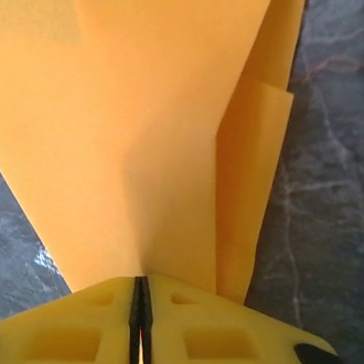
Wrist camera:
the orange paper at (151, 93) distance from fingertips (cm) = 4.5
